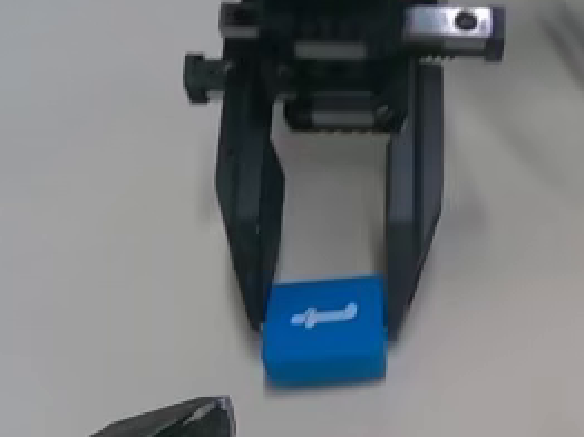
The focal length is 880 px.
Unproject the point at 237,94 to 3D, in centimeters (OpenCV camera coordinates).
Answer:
(-1.4, -3.3, 25.3)

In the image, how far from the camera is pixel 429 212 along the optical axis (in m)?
0.237

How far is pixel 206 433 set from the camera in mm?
98

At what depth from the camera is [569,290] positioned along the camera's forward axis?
23.8 centimetres

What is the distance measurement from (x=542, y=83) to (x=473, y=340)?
14.3 centimetres

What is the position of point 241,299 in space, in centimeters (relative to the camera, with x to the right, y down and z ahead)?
(-1.4, 2.4, 26.4)

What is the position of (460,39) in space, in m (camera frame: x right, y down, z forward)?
(0.045, -0.047, 0.236)

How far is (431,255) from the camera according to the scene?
10.36 inches

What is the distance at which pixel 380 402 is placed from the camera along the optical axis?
219 millimetres

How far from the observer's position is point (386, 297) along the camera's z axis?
0.780 feet

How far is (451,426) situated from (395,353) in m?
0.031

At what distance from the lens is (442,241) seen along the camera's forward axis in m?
0.267

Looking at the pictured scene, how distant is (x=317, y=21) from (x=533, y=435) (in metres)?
0.116

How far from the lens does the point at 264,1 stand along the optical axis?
23.3cm

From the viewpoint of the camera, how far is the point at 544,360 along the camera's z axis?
219mm
